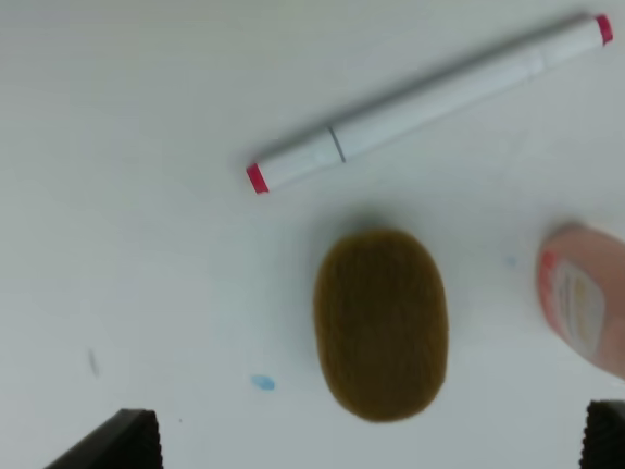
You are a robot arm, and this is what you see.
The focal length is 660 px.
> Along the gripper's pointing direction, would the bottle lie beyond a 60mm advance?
Yes
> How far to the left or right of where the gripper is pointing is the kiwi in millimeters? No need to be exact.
Right by 8mm
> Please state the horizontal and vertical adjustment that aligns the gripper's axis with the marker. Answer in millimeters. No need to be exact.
Right by 25mm, then up by 35mm
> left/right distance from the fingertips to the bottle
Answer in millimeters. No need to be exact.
Right by 88mm
